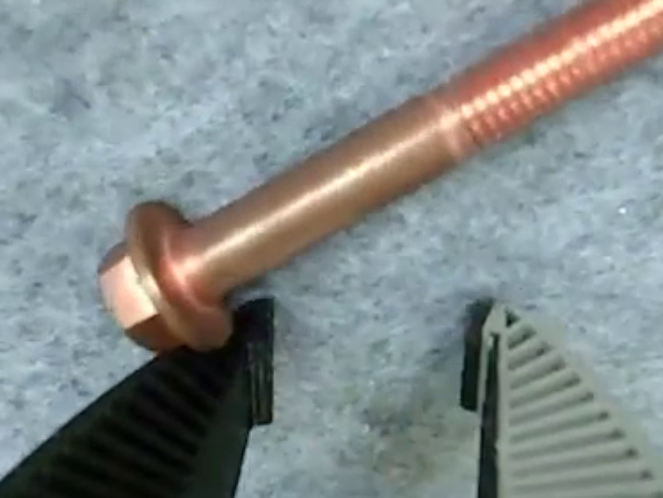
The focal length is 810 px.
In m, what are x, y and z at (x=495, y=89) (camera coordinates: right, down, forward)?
(0.023, -0.023, 0.114)

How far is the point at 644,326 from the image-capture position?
14.7cm

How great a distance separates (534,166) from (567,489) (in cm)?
5.5

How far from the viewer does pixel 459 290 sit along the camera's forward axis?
14.0 centimetres

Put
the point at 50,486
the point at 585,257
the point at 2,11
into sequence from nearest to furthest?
the point at 50,486, the point at 2,11, the point at 585,257

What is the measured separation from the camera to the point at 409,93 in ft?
0.403

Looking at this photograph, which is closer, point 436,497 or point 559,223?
point 559,223

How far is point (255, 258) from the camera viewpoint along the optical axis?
0.404 ft

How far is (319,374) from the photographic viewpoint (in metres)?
0.148

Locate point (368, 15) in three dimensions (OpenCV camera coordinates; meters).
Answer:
(0.005, -0.034, 0.116)

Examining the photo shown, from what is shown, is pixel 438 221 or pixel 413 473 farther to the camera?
pixel 413 473

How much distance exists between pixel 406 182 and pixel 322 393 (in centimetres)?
5.0

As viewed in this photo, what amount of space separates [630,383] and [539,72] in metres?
0.069

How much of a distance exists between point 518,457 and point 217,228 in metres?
0.055

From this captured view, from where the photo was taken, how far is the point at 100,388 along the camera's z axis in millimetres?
148

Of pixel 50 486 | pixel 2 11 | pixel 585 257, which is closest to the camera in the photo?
pixel 50 486

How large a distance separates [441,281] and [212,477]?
5.5cm

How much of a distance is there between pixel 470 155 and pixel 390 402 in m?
0.055

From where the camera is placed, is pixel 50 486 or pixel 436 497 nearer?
pixel 50 486

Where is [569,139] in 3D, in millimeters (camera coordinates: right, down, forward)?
(37, -17, 126)

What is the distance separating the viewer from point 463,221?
133 mm

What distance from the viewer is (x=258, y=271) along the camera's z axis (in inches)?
4.93

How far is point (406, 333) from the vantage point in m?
0.145
